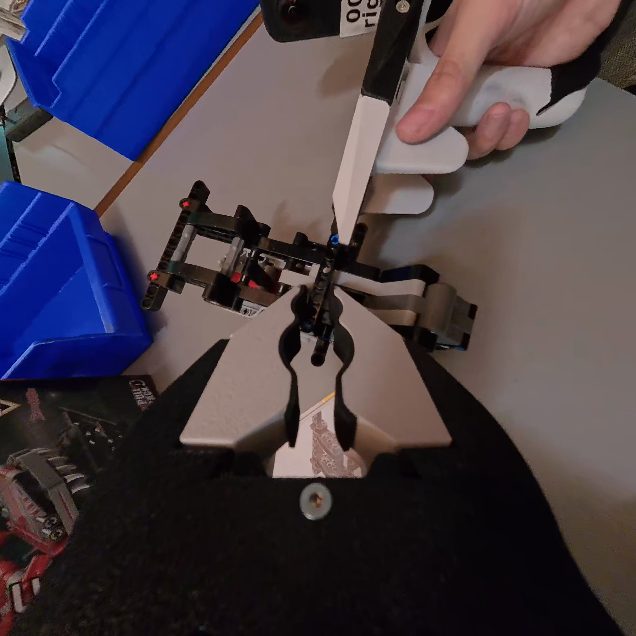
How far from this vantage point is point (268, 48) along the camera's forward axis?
1.012 feet

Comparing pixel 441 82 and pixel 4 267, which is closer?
pixel 441 82

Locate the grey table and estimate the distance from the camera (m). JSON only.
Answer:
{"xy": [516, 344], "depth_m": 0.173}

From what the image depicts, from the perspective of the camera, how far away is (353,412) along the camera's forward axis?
0.07 meters

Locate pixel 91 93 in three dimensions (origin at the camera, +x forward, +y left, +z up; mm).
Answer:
(296, 251, 249)

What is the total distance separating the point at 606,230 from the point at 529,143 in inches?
3.09

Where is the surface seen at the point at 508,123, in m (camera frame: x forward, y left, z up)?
(0.152, -0.108, 0.111)

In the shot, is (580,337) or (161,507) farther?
(580,337)

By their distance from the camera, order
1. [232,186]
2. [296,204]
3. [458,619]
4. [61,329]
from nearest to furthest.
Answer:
[458,619] → [296,204] → [232,186] → [61,329]

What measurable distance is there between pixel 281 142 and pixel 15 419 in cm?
31.8

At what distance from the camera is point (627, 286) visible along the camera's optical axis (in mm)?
157

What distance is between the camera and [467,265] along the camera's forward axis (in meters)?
0.19

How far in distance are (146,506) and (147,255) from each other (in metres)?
0.35

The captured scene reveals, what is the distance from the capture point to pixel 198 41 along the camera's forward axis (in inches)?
12.63

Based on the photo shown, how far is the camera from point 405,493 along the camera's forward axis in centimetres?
5.1

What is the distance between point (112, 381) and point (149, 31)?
0.37 metres

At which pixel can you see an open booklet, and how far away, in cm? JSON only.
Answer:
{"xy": [320, 444], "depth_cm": 21.1}

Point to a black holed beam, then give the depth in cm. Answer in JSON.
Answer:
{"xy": [318, 351], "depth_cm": 14.6}

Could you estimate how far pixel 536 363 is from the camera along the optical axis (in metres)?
0.17

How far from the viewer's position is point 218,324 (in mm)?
271
